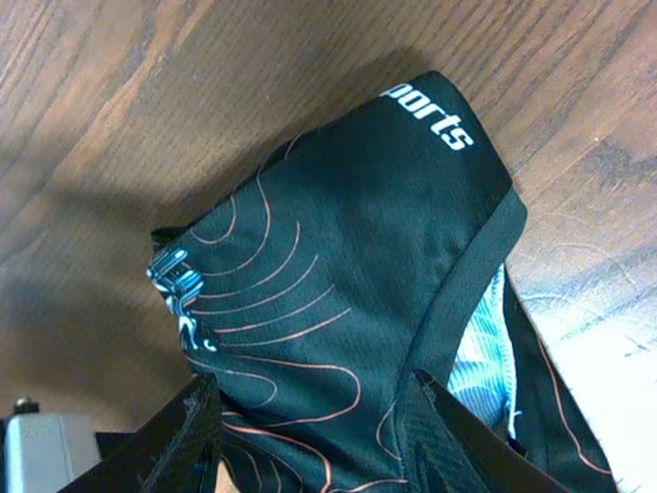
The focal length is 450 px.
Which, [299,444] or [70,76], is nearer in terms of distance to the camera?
[299,444]

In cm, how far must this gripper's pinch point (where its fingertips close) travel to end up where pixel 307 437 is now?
12.3

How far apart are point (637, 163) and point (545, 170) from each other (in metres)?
0.034

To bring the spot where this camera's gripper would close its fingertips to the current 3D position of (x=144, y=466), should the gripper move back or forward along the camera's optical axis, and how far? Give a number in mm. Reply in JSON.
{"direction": "back", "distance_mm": 37}

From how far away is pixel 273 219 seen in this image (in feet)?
0.638

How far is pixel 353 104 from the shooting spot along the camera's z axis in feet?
0.692

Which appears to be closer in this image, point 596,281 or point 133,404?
point 596,281

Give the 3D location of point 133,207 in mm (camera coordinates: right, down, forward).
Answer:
(-112, -22, 250)

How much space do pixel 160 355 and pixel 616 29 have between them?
0.899 feet

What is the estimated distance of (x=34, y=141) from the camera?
26.3 cm

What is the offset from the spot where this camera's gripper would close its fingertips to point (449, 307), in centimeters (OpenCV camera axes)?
(5.2, -1.0, 8.5)

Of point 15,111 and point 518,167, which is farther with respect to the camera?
point 15,111

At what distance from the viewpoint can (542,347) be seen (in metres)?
0.202

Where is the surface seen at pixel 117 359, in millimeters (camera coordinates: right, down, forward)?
(-130, 70, 268)

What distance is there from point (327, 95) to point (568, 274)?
0.447 feet

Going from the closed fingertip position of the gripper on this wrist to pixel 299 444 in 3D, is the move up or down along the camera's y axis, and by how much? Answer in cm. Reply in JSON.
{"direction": "down", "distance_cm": 5.8}

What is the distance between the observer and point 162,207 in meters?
0.246

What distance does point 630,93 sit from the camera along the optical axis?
182 mm

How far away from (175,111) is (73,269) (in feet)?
0.392

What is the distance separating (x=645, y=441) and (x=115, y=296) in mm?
279

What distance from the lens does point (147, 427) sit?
0.068m

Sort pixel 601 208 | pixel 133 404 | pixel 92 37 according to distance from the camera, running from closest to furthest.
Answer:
pixel 601 208, pixel 92 37, pixel 133 404

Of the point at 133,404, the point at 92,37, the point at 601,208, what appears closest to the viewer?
the point at 601,208

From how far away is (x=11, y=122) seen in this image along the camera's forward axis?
0.872ft

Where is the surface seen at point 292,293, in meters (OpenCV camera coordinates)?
(-0.016, 0.021, 0.197)

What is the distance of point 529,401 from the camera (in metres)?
0.190
